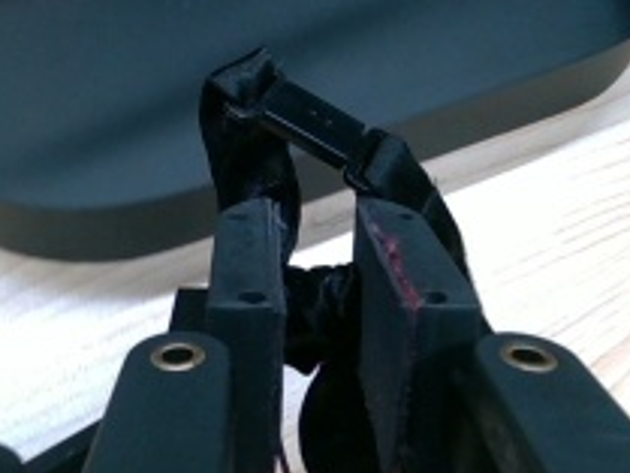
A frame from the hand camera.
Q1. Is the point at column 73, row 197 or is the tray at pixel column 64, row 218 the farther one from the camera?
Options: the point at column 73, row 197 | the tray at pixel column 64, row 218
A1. the point at column 73, row 197

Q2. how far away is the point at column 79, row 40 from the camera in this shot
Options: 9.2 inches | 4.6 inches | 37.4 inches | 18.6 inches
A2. 9.2 inches

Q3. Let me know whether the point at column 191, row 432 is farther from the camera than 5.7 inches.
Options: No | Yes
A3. No

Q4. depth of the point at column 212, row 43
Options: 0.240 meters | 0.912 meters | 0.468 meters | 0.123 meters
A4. 0.240 meters

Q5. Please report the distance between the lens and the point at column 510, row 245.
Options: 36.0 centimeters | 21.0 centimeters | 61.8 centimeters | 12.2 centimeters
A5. 21.0 centimeters

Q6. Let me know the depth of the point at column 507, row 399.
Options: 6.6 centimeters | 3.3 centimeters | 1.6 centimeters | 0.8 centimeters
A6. 6.6 centimeters

